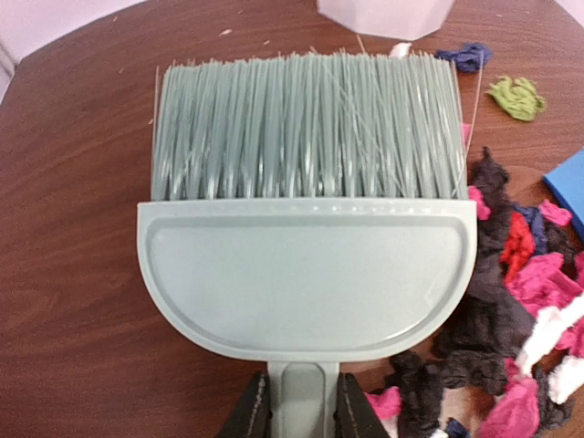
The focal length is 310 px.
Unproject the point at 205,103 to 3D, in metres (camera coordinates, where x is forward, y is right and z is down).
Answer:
(0.102, -0.034, -0.045)

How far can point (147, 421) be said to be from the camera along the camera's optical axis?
160 mm

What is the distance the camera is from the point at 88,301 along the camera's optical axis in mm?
188

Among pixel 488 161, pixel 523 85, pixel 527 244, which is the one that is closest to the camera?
pixel 527 244

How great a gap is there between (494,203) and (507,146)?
3.40 inches

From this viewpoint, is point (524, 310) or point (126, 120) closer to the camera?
point (524, 310)

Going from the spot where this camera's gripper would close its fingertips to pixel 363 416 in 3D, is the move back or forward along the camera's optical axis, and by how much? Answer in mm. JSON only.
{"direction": "back", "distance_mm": 26}

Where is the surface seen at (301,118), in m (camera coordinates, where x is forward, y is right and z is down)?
(0.098, 0.001, -0.037)

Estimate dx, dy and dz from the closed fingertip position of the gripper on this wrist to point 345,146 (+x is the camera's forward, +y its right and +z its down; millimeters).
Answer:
(4, 14, -80)

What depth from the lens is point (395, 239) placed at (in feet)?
0.302

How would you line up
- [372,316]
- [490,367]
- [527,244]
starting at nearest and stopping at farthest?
[372,316] → [490,367] → [527,244]

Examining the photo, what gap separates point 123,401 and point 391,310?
191mm

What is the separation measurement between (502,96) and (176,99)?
30.4cm

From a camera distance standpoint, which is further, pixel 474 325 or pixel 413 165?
pixel 474 325

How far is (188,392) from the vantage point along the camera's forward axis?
16.9 cm

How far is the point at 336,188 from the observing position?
0.096m

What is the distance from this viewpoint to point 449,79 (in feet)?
0.330

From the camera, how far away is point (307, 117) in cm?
9.7

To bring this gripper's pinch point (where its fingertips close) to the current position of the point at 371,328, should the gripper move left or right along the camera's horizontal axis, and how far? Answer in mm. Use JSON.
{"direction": "right", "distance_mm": 21}

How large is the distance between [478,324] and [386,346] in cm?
10.2

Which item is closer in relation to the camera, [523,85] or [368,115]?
[368,115]

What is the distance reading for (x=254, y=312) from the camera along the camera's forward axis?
0.090m

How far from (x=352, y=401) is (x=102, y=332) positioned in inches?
7.54

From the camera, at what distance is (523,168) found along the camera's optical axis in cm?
22.7

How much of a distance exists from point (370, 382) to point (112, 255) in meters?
0.201

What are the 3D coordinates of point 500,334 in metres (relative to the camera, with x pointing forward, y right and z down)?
(0.140, 0.112, 0.059)

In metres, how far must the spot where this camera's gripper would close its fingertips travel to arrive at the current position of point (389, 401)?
0.078
